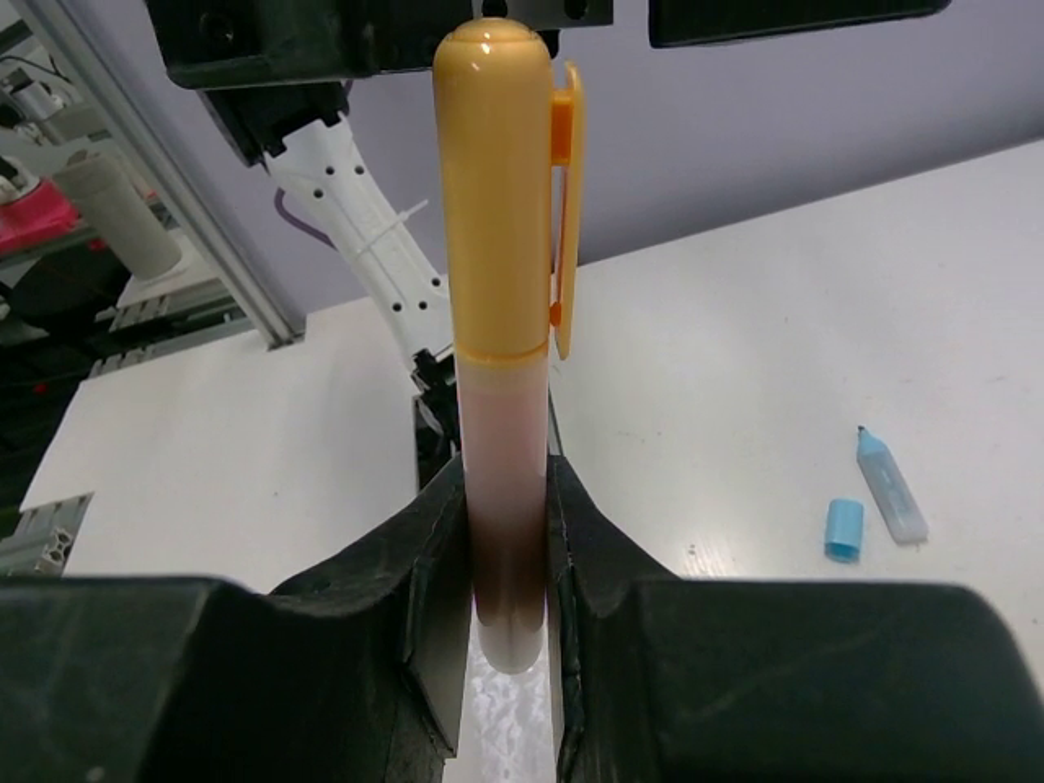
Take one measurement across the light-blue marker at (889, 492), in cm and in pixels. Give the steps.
True size ~ 10.2 cm
Endpoints: (858, 429), (915, 543)
Size in the image = sqrt((915 - 858)**2 + (543 - 429)**2) = 127 px
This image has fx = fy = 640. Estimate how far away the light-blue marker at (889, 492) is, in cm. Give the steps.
Distance = focal length * true size / size in the image = 640 * 10.2 / 127 = 51.4 cm
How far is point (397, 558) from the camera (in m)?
0.086
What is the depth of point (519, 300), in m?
0.090
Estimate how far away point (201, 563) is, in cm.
59.9
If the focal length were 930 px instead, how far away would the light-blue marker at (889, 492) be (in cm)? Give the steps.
Distance = focal length * true size / size in the image = 930 * 10.2 / 127 = 74.7 cm
